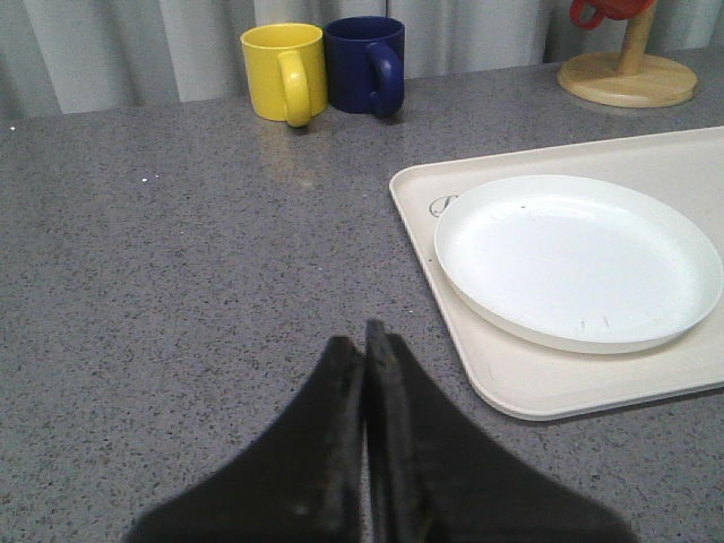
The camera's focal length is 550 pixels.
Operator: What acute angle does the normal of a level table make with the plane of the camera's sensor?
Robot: 40°.
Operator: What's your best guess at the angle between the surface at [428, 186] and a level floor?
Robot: 2°.
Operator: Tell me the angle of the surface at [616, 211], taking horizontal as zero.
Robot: 23°.
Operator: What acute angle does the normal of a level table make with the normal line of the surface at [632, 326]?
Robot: 3°.
